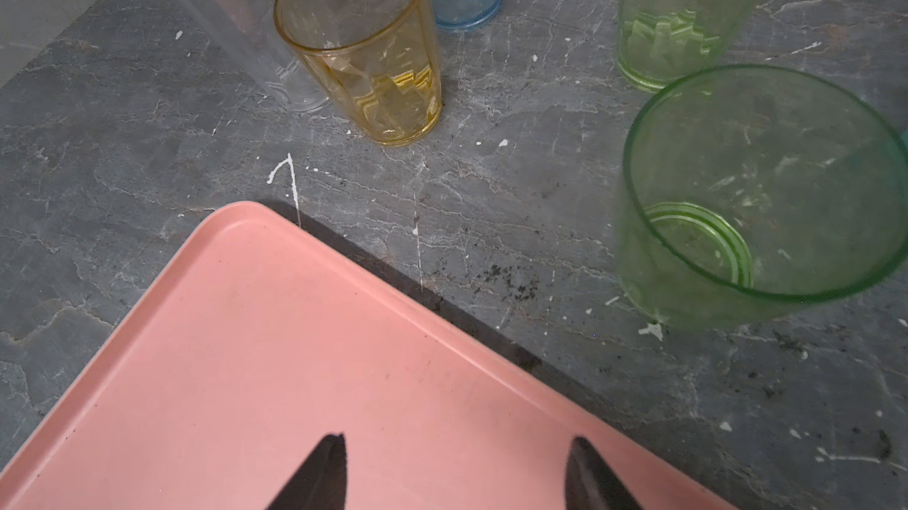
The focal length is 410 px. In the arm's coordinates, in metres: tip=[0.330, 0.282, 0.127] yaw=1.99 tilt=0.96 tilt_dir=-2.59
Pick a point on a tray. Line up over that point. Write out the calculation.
Tray: at (266, 350)
Going straight down, the gripper lands at: (492, 450)
Offset right in the image ~ -0.127 m
Offset up in the image ~ 0.048 m
Image right, in the arm's axes = (cos(yaw), sin(yaw)) = (cos(1.99), sin(1.99)) = (-0.407, 0.913)
Image up, in the arm's axes = (-sin(yaw), cos(yaw)) = (-0.913, -0.407)
Move = offset right * image right + offset up * image up = -0.127 * (-0.407, 0.913) + 0.048 * (-0.913, -0.407) = (0.008, -0.135) m
Target = tip + move = (0.330, 0.282) + (0.008, -0.135) = (0.338, 0.147) m
Length of the move = sqrt(0.008**2 + (-0.135)**2) = 0.135 m
Lined up before the move (within 0.02 m)? 0.135 >= 0.02, so no
